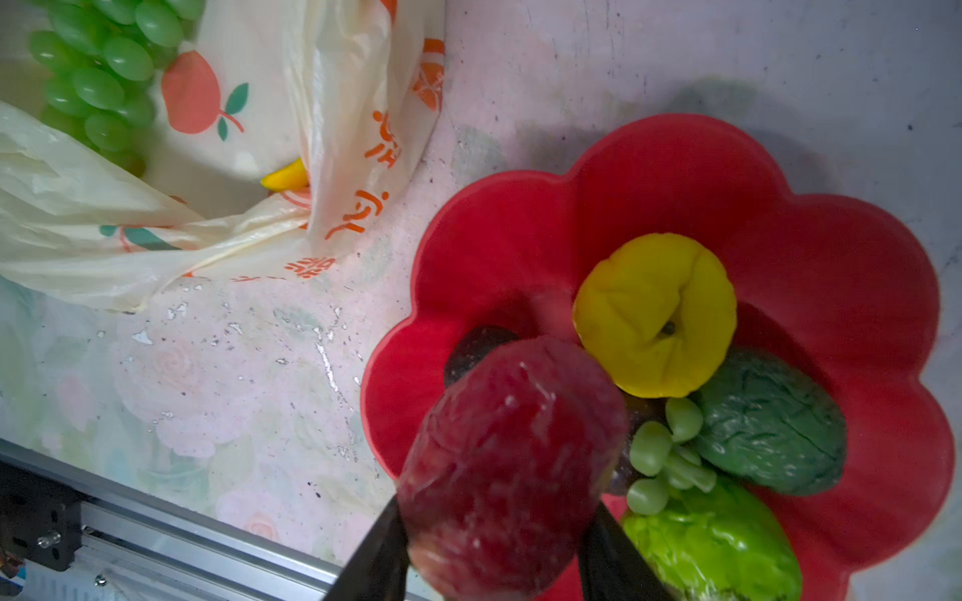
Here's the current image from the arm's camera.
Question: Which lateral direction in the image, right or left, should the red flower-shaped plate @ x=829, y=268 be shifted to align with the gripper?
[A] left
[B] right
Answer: [A]

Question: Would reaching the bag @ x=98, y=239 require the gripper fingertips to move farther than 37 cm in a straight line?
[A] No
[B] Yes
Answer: [A]

